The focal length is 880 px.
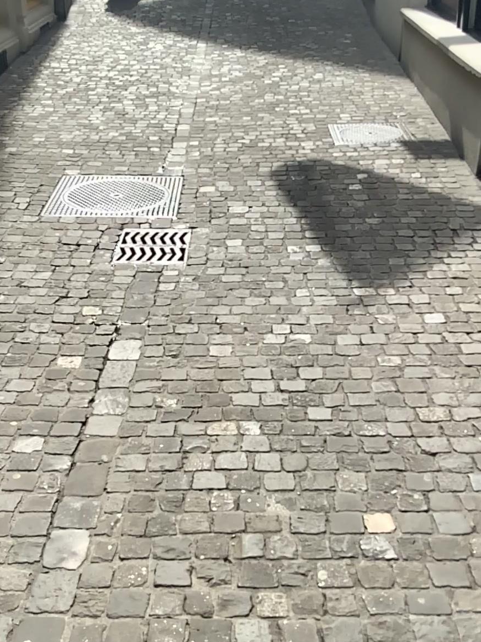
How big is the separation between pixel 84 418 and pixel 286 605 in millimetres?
1120

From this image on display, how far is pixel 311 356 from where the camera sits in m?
3.44

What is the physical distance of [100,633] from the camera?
2.09m

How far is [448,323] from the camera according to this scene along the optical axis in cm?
371

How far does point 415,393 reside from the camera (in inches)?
124

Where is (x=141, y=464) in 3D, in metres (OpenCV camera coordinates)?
(-0.31, 0.45, 2.77)

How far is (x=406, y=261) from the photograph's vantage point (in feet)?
14.4

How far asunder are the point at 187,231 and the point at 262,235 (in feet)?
1.32

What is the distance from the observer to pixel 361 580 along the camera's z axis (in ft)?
7.45

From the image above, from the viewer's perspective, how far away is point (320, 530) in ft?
8.07

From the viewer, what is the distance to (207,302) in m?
3.93

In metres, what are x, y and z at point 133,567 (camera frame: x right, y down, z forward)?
(-0.28, 0.65, 2.31)

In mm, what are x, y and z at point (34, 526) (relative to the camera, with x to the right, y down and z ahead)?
(-581, 578, 2471)

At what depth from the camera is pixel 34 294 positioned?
3993 millimetres
